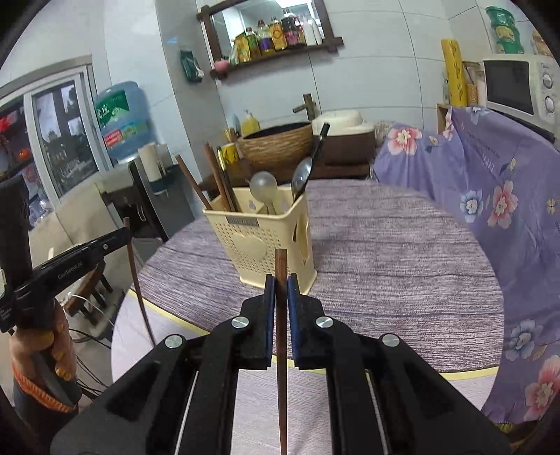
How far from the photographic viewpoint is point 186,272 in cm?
44.1

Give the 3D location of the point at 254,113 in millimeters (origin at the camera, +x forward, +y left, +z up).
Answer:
(1176, 158, 678)

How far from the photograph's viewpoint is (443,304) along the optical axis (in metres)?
0.228

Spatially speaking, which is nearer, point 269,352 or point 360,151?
point 269,352

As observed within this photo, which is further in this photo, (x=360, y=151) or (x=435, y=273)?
(x=360, y=151)

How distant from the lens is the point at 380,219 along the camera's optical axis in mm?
436

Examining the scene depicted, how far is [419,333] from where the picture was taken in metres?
0.213

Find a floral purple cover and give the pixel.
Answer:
(489, 168)

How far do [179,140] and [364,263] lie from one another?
1022mm

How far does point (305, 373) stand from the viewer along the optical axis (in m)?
0.220

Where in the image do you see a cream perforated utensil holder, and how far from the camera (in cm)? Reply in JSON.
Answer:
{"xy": [260, 237], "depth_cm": 27.7}

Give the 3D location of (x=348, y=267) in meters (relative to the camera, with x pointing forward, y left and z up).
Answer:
(0.352, -0.117, -0.071)

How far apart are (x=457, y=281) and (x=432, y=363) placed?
0.479ft

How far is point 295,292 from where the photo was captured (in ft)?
0.335

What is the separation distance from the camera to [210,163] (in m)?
0.324

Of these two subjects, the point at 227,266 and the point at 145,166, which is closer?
the point at 227,266

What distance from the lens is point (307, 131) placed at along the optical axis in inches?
33.08

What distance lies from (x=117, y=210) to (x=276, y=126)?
3.366 ft

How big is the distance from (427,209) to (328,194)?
27.1 cm
